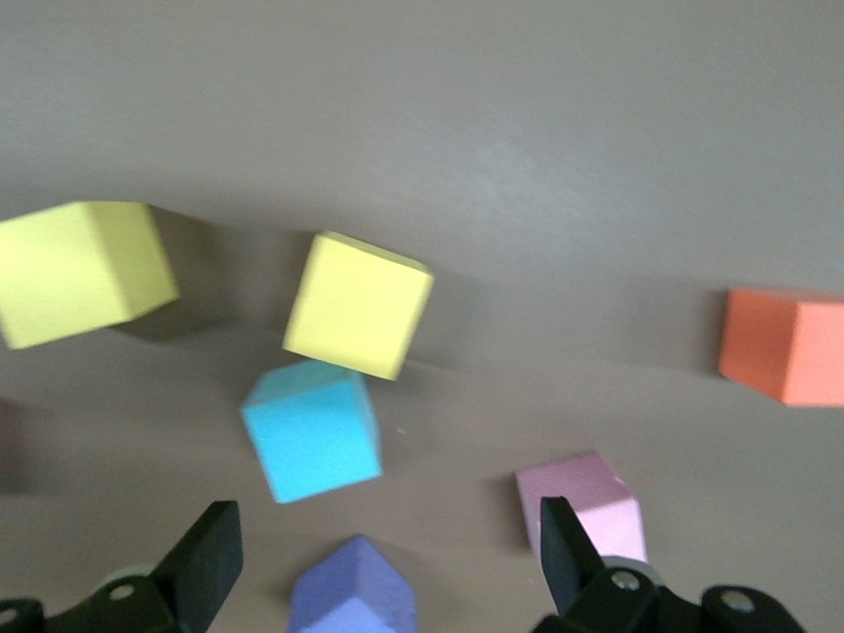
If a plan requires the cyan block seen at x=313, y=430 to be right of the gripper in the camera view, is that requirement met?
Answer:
no
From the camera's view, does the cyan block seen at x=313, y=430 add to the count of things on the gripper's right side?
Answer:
no
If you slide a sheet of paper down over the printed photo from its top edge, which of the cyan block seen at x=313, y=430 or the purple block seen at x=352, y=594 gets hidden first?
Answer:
the cyan block
